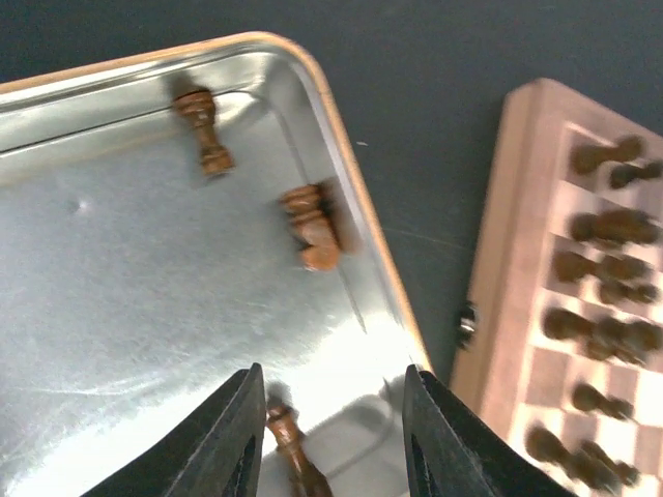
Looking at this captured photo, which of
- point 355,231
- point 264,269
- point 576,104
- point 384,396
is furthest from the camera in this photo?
point 576,104

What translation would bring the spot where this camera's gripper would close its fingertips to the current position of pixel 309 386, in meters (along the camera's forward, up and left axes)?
(0.097, -0.031, 0.012)

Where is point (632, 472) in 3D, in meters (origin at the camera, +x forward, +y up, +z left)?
(0.201, -0.111, -0.150)

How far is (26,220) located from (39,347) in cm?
4.9

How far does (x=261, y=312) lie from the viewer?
0.610 feet

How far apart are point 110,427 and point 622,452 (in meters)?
0.271

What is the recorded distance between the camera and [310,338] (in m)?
0.194

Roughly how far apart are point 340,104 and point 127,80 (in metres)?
0.104

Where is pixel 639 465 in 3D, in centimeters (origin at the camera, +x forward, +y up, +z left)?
(23.8, -12.7, -18.1)

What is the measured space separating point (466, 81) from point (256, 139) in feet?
0.423

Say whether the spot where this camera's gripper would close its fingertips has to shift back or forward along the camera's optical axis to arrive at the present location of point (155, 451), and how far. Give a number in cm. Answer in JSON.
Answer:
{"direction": "back", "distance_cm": 3.9}

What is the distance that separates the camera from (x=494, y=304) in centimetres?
21.0

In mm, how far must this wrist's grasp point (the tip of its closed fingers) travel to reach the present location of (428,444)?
29

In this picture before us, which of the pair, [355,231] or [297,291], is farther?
[297,291]

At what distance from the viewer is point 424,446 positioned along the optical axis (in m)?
0.075

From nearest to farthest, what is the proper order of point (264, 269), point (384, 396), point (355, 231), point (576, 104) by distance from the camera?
point (355, 231), point (264, 269), point (384, 396), point (576, 104)

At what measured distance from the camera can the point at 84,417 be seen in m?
0.159

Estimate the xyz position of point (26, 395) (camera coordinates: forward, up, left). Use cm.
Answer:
(15.3, -5.4, 11.6)

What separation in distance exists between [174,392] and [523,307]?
174 mm

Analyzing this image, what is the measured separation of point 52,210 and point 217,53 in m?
0.090

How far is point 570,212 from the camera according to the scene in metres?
0.224

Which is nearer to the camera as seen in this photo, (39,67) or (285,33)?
(39,67)

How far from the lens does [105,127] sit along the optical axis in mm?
160

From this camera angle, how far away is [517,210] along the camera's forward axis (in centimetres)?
21.2

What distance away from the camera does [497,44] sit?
0.791 feet

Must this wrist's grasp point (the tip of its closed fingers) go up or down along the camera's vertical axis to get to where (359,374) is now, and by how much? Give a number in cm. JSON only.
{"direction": "down", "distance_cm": 2.8}

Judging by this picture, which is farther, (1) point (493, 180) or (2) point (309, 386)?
(1) point (493, 180)
